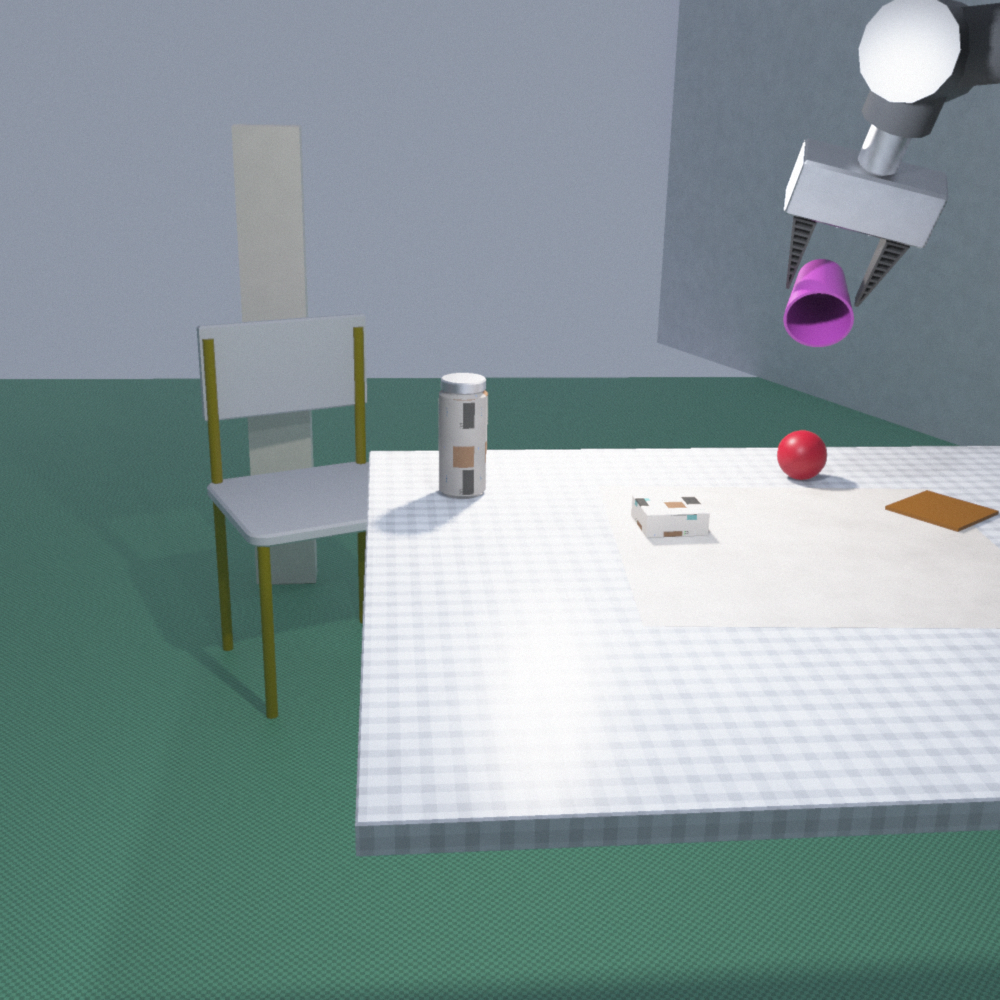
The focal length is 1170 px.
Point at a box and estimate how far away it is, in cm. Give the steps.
Position in the image: (670, 515)
Opposite edges: (631, 516), (709, 513)
Apparent size = sqrt((709 - 631)^2 + (516 - 513)^2) = 78 px
Physical size: about 9.5 cm
Depth = focal length * physical size / apparent size = 1170 * 9.5 / 78 = 142.5 cm
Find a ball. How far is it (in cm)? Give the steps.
Position in the image: (802, 455)
Opposite edges: (777, 455), (826, 455)
Apparent size = 826 - 777 = 49 px
Physical size: about 6.4 cm
Depth = focal length * physical size / apparent size = 1170 * 6.4 / 49 = 152.8 cm
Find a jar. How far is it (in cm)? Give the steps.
Position in the image: (463, 435)
Opposite edges: (463, 373), (463, 498)
Apparent size = 498 - 373 = 125 px
Physical size: about 15.8 cm
Depth = focal length * physical size / apparent size = 1170 * 15.8 / 125 = 147.9 cm
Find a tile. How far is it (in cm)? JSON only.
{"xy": [942, 510], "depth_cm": 147.0}
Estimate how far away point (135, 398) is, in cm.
537.7
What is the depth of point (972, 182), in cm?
468.3
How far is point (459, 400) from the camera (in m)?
1.44
